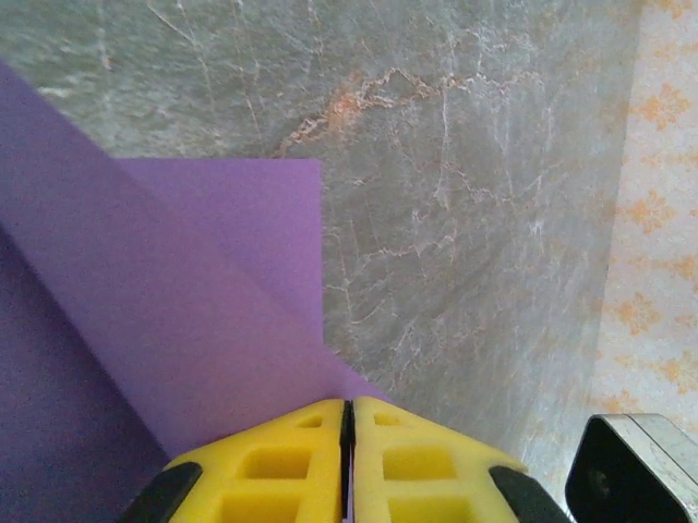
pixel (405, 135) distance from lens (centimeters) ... 14.6
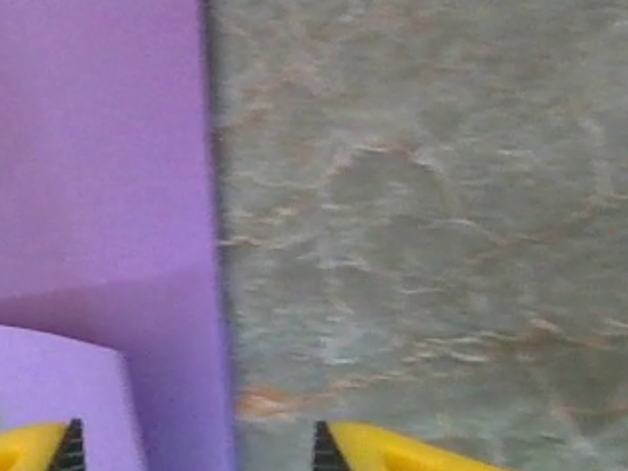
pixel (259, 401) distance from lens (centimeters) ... 15.6
